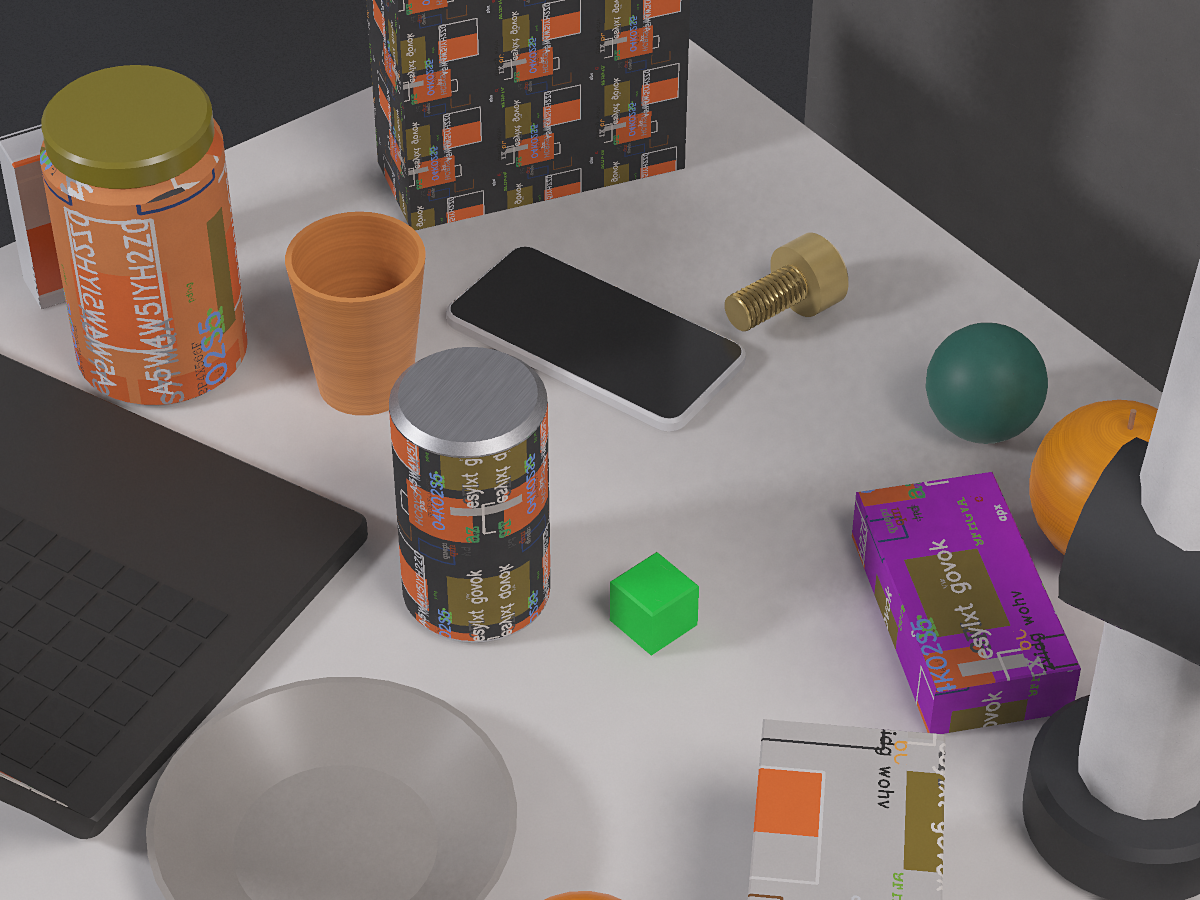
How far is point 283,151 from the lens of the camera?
1.41 m

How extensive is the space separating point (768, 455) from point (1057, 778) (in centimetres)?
24.7

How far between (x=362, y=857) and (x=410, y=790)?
0.127ft

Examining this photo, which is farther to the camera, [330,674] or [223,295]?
[223,295]

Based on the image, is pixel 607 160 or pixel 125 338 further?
pixel 607 160

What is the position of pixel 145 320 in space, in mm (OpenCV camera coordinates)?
(-210, -60, 1222)

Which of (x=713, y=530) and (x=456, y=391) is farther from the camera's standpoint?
(x=713, y=530)

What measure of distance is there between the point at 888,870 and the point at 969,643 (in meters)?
0.17

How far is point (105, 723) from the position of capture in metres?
1.11

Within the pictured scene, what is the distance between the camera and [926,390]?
4.064 feet

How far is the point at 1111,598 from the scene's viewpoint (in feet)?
3.17

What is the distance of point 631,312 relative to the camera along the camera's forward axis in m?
1.30

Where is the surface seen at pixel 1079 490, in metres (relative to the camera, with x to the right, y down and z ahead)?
(0.208, 0.018, 1.147)

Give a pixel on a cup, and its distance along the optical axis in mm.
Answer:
(361, 328), 1214 mm

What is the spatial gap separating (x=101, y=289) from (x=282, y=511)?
133 millimetres

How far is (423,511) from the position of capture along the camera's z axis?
1.11 m

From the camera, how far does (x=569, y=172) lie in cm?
137.1

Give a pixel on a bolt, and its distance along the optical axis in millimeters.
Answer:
(792, 283), 1294 millimeters

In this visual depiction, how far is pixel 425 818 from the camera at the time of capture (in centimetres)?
108.5
